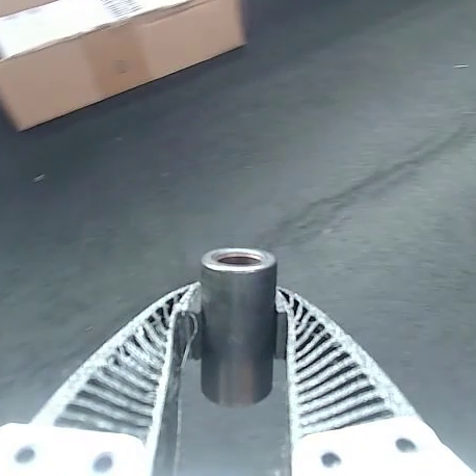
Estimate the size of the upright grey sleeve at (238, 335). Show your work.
Actual span ≈ 3.9 cm
Opposite edges: (238, 248), (238, 405)
Span in the image = 405 - 248 = 157 px
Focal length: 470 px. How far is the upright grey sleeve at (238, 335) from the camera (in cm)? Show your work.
Depth = focal length * actual span / span in the image = 470 * 3.9 / 157 = 11.7 cm
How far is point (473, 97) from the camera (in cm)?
30.6
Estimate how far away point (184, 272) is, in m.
0.243
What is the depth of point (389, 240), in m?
0.242
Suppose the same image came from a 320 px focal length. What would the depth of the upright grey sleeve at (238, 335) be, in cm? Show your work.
Depth = focal length * actual span / span in the image = 320 * 3.9 / 157 = 7.9 cm
